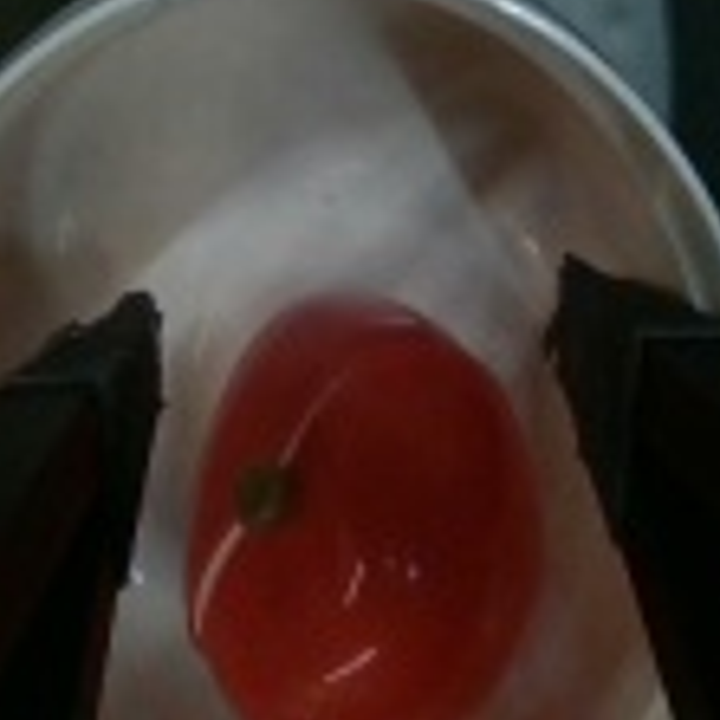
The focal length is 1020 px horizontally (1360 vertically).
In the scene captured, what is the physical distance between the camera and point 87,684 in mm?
116

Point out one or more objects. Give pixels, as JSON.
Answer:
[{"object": "apple", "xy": [360, 522]}, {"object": "small white pot", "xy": [94, 210]}]

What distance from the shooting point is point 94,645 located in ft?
0.386

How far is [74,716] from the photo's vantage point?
0.113 meters

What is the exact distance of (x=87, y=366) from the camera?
11.8cm
